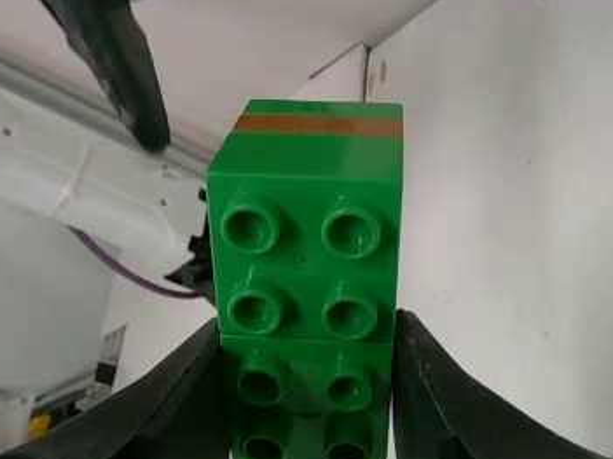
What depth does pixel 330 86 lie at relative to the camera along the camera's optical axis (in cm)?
78.0

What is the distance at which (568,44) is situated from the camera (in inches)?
19.89

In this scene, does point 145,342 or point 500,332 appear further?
point 145,342

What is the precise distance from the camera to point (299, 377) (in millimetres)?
125

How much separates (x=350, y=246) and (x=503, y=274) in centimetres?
38.1

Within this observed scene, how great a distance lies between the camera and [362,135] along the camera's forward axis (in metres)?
0.126

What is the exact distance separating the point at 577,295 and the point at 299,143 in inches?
13.46

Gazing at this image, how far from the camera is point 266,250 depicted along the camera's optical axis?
0.366 ft

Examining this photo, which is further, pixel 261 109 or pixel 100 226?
pixel 100 226

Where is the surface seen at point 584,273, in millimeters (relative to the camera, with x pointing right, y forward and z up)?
(171, 417, -27)

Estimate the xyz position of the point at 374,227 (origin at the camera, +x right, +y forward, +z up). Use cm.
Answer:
(1.1, 10.8, 0.0)

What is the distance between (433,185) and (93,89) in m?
0.489

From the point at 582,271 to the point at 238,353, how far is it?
0.345m

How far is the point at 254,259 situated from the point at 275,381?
26 mm

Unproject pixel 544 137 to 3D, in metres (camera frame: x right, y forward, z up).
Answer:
(0.171, 0.489, 0.067)

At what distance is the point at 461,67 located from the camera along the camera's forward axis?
60.3 centimetres

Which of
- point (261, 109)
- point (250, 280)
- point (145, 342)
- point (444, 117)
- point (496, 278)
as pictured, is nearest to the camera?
point (250, 280)

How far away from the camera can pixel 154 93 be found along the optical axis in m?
0.174

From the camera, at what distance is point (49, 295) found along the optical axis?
1686 millimetres

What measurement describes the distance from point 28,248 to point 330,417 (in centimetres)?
152.9

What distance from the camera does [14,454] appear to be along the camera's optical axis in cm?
7.9

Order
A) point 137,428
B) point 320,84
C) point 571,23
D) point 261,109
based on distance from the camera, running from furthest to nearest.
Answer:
1. point 320,84
2. point 571,23
3. point 261,109
4. point 137,428

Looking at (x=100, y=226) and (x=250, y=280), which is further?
(x=100, y=226)
